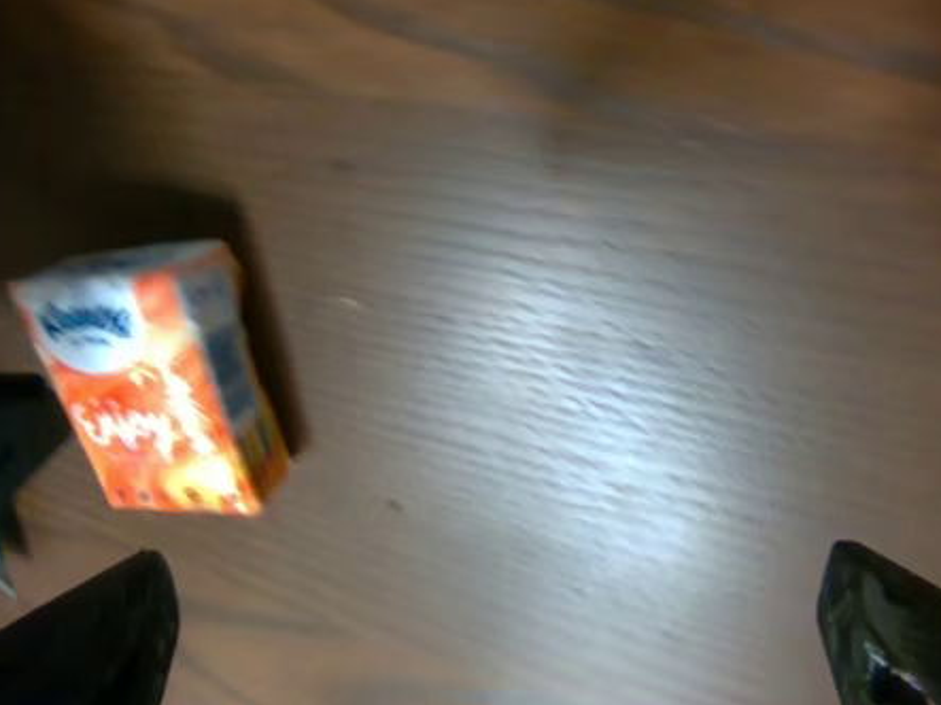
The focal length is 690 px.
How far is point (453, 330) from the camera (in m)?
0.173
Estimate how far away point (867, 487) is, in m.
0.154
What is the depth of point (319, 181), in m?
0.168
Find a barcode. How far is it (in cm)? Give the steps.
Location: (221, 345)
Endpoints: (218, 330), (244, 415)
Apparent size = √((244 − 218)² + (415 − 330)²) = 89 px
Real size ≈ 2.4 cm
Distance = focal length × real size / apparent size = 690 × 2.4 / 89 = 18.6 cm
